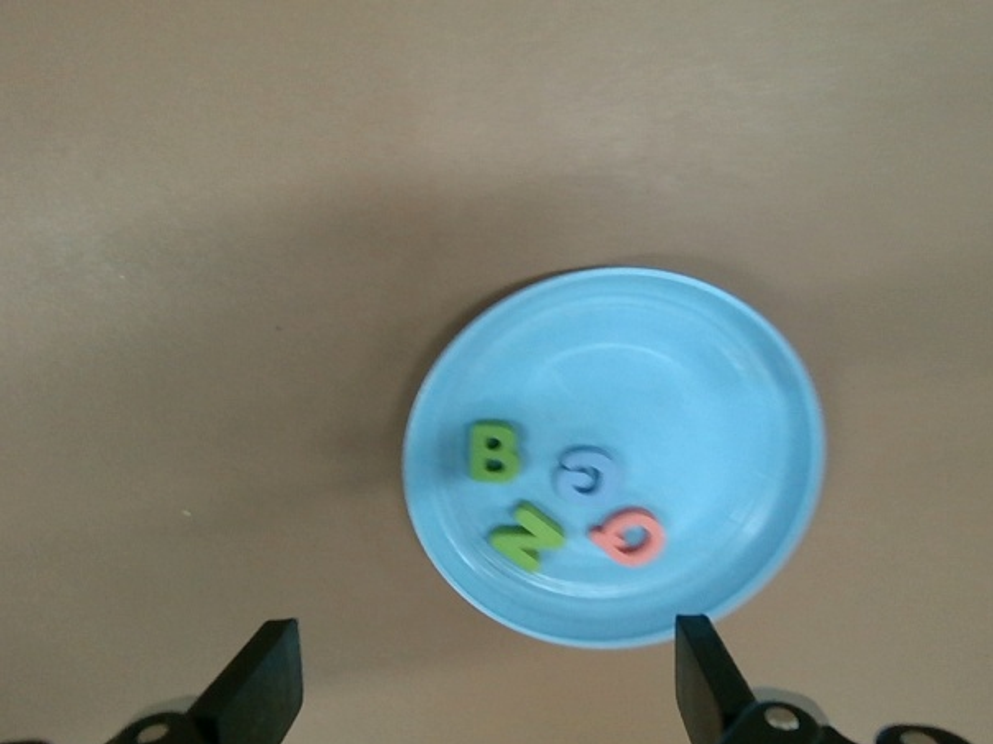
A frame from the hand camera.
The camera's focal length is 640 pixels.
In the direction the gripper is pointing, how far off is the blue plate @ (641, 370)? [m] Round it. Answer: Around 0.15 m to go.
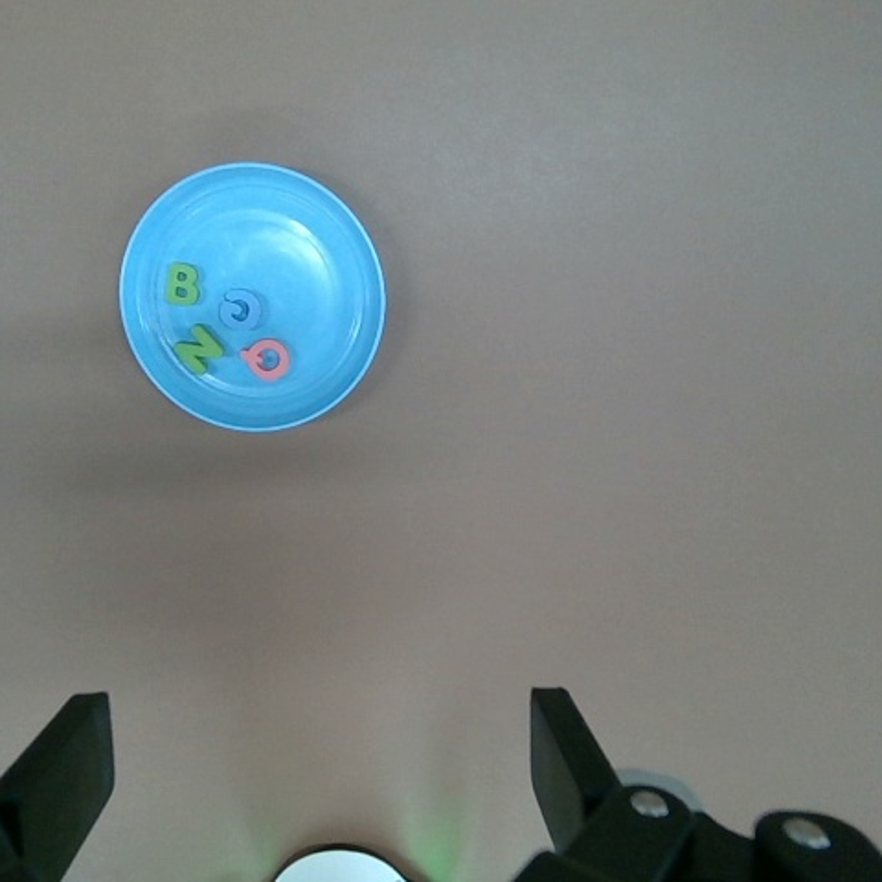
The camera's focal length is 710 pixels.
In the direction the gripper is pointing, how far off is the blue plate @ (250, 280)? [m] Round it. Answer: Around 0.40 m to go.
